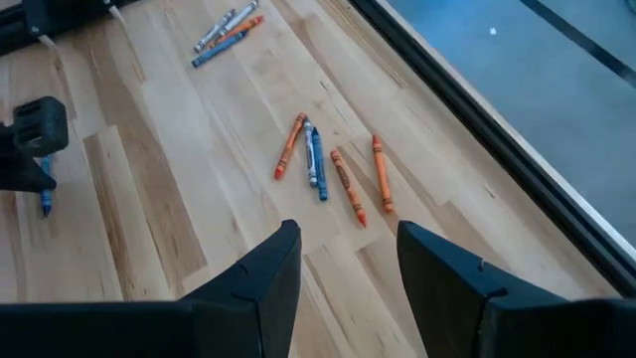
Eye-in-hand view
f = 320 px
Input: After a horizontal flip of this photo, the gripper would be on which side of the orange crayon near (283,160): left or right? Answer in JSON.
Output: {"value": "left"}
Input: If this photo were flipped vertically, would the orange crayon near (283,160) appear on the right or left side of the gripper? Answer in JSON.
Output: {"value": "left"}
